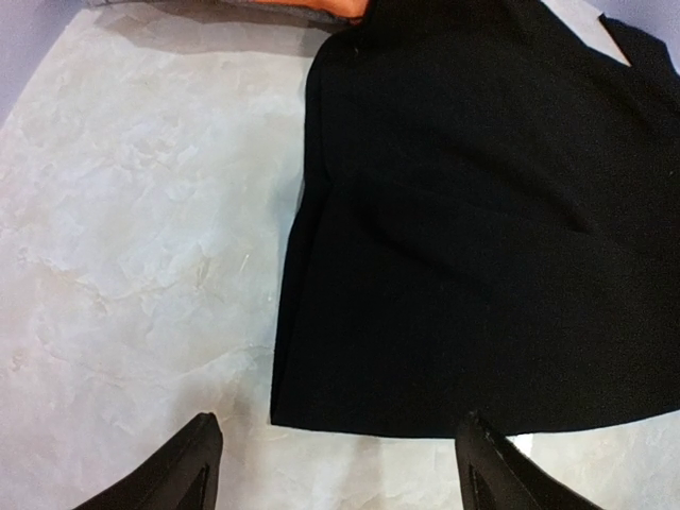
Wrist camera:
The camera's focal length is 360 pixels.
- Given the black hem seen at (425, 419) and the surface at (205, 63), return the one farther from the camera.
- the surface at (205, 63)
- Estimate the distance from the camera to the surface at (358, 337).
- 16.5cm
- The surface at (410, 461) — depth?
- 15.2cm
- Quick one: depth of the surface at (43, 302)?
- 14.4cm
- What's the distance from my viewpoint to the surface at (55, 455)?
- 12.2cm
